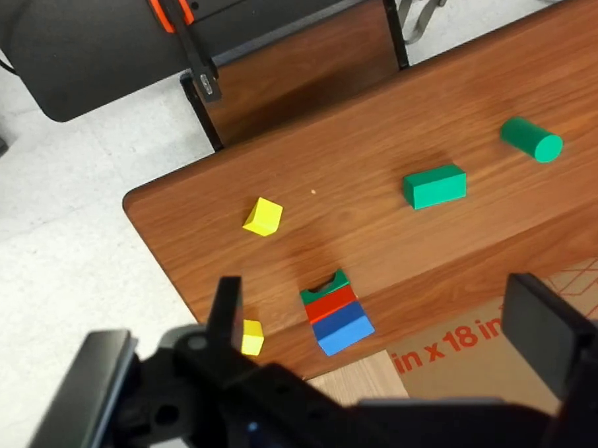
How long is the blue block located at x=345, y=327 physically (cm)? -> 6.3
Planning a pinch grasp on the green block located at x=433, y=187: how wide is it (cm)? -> 3.9
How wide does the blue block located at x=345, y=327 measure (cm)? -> 4.1
